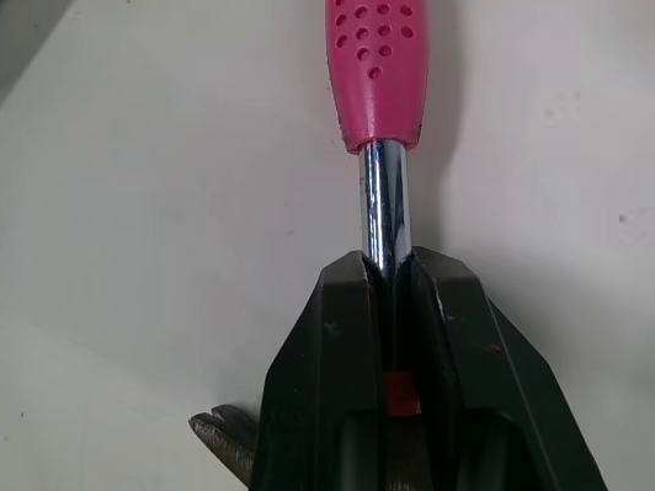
> What distance is the pink-handled steel hammer at <379, 54> from the camera at (centimeters)? Digits only.
9.6
> How far does the spot at <277, 108> lie from the point of view of this shot (centimeters)? Digits only.
10.7
> Taking depth into account, what's the distance between the spot at <25, 436> and the spot at <214, 94> (centimeters)? Digits only.
8.3
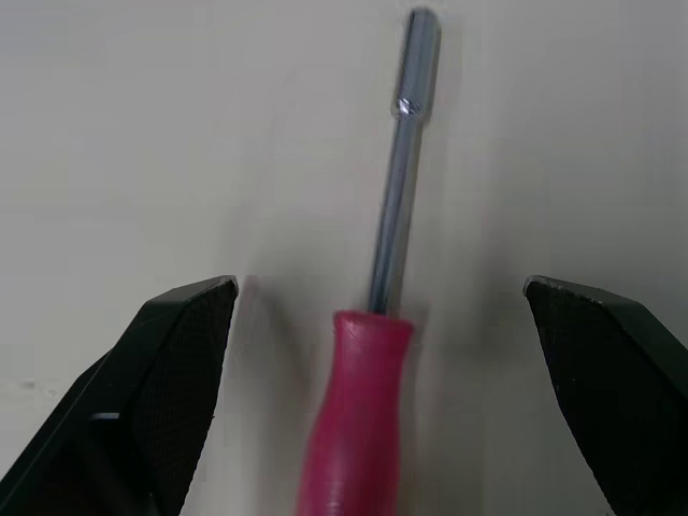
> What distance is the pink-handled screwdriver at <364, 419> from the camera at (centimeters)? Digits only.
8.7
> How far does the spot at <316, 345> lie from the point of view of this shot (centimeters)? Digits only.
10.3
> Taking depth into account, what's the distance between the spot at <316, 345> and the pink-handled screwdriver at <364, 419> (centimeters)? Digits only.
2.3
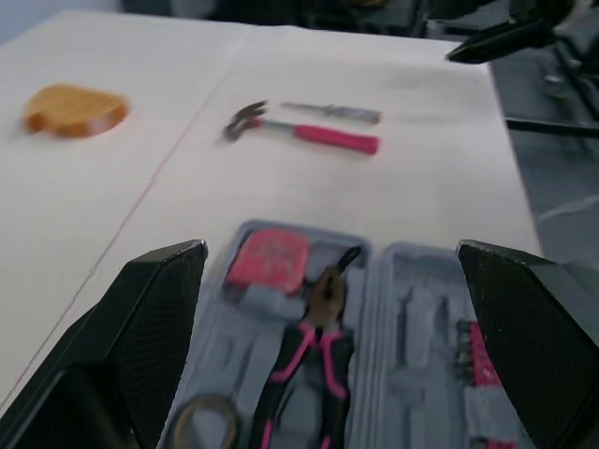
> What distance is the tape measure at <270, 259> from the camera at (centimeters)? Digits only.
30.1
> How far does the spot at <289, 295> lie from the point of view of this shot (centimeters)? Digits only.
28.7
> Taking depth into account, what's the distance between the tape measure at <270, 259> and the spot at <338, 419> (centimeters)? Digits only.
12.8
